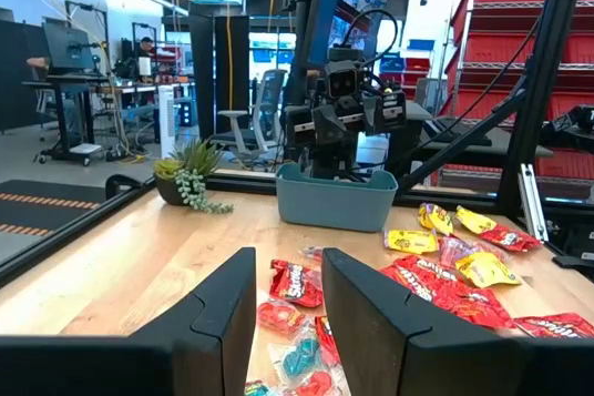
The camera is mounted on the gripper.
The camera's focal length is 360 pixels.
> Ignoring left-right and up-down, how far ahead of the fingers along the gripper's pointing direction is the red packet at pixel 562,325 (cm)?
~20.3 centimetres
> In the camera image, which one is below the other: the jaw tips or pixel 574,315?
pixel 574,315
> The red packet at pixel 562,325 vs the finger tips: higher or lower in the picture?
lower
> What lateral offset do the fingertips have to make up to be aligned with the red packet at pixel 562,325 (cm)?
29.6 centimetres right
